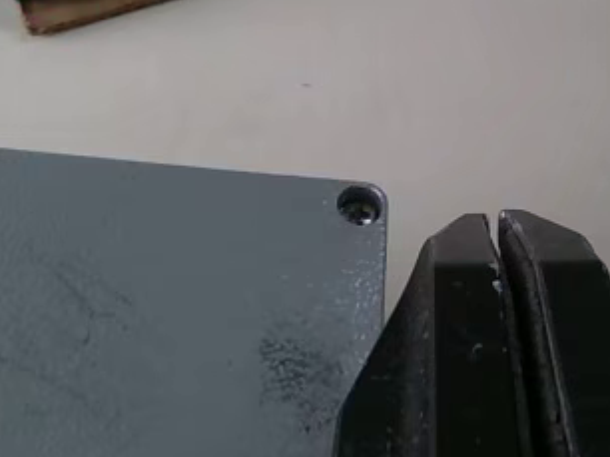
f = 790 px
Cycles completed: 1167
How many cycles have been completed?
1167 cycles have been completed.
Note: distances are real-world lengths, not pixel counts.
Measure point column 451, row 376 to point column 22, row 196, straight line. No need to be exact. Tell me briefly.
That's roughly 3 inches.
Could you work out the distance between point column 353, row 452 and the point located at column 80, row 378? No need to be exact. Tell me briefly.
About 2 inches.
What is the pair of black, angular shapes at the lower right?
They are the fingers of the gripper.
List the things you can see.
A grey plate, a screw set in a hole, black gripper fingers, a pale surface and part of a brown object at the top edge.
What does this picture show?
A close view from a gripper's camera shows a grey plate with a rounded corner and a screw hole on a pale surface, with the dark gripper fingers at the lower right.
What's the extra depth of point column 90, row 252 beyond point column 353, row 452? No need to be exact. Tell me briefly.
Close to 2 inches.
